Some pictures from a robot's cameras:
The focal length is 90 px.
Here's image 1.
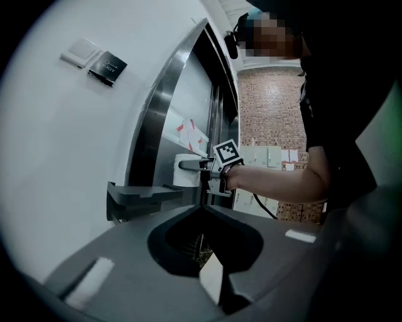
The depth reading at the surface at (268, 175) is 194 millimeters.
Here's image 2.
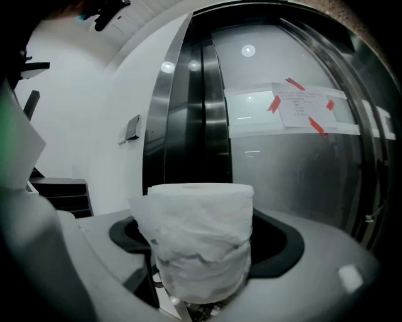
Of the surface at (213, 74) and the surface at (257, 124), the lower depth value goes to the surface at (257, 124).
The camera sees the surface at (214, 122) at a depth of 378 millimeters.
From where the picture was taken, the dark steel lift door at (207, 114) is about 390 millimeters away.
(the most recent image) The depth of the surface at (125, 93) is 428 millimeters.
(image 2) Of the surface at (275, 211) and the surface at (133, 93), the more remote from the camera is the surface at (133, 93).
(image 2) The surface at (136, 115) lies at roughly 310 millimeters from the camera.
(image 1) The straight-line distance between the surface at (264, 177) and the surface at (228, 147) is 115 millimeters.
